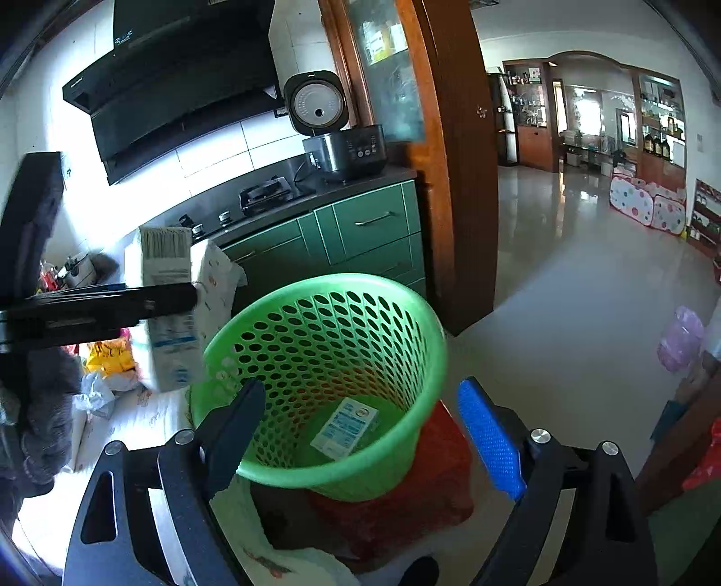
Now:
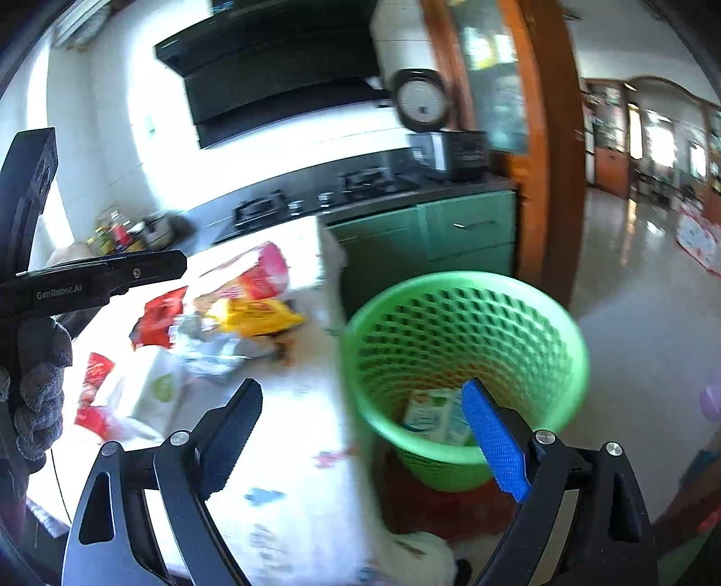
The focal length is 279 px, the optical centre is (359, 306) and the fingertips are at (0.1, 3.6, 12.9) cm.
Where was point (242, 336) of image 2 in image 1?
[105, 374]
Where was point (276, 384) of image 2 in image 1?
[139, 414]
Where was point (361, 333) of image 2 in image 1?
[219, 355]
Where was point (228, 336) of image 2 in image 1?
[93, 375]
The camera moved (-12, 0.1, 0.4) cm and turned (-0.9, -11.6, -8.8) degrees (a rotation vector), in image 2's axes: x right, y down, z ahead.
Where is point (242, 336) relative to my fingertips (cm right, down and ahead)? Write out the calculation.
Same point in image 1: (105, 374)
Lens distortion: too large to triangulate
Depth by eye ~ 23.4 cm
Right of the camera ~ -10.6 cm
Down from the camera ~ 2.6 cm
From the fingertips = (right, down, depth) - fingertips = (-10.6, 2.6, 23.4) - (0.1, 3.6, 12.9) = (-10.7, -1.0, 10.5) cm
Between the fingers? no
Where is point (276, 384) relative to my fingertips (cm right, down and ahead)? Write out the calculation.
Same point in image 1: (139, 414)
Lens distortion: too large to triangulate
Depth by eye ~ 25.3 cm
Right of the camera ~ -8.0 cm
Down from the camera ~ 7.5 cm
From the fingertips = (right, down, depth) - fingertips = (-8.0, 7.5, 25.3) - (0.1, 3.6, 12.9) = (-8.1, 3.9, 12.4) cm
Between the fingers? no
